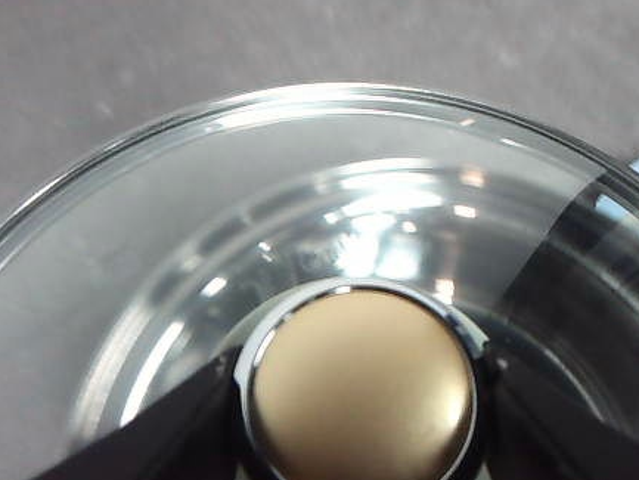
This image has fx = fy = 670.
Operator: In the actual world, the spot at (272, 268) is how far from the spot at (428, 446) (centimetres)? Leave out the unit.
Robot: 9.3
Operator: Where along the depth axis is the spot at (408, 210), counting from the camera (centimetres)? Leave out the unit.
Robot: 19.2
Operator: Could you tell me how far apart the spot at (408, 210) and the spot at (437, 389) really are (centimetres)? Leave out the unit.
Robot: 8.8
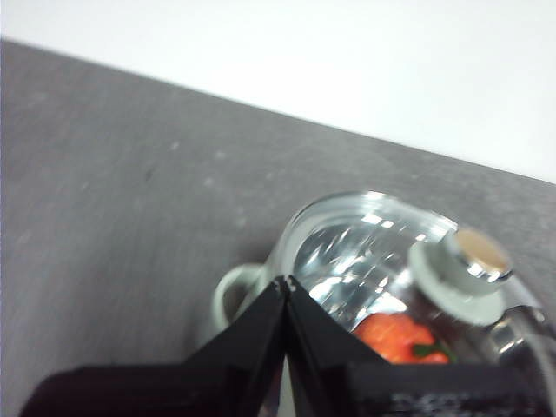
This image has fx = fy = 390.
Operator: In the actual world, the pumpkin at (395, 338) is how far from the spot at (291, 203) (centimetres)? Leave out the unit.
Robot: 29.9
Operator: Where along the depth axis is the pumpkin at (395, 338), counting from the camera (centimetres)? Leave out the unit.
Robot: 29.7
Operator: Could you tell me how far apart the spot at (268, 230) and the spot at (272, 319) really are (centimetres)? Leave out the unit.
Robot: 40.4
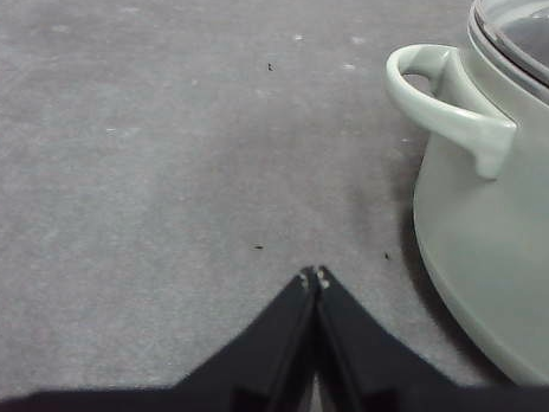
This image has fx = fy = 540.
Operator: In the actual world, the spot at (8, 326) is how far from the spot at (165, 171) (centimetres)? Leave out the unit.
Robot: 13.6
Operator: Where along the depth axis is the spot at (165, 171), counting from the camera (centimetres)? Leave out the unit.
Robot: 36.3
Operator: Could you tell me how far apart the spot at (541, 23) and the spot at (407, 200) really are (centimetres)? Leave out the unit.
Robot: 13.2
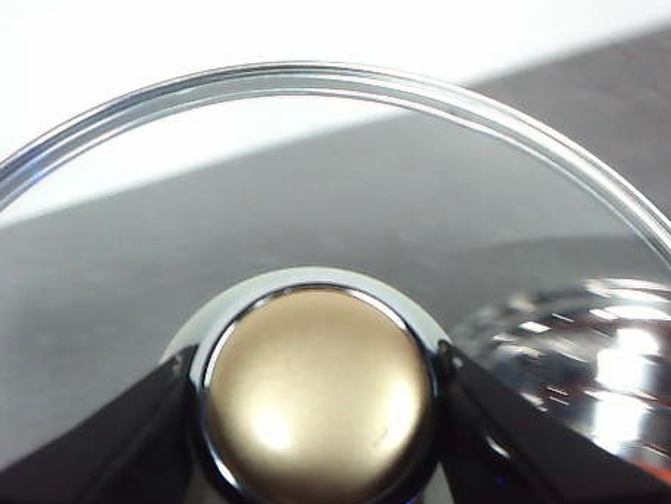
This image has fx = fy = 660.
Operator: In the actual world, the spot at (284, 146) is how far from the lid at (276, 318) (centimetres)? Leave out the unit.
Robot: 60.1
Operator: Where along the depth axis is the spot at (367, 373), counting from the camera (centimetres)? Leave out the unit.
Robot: 11.5
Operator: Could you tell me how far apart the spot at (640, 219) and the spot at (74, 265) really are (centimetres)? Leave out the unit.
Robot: 60.7
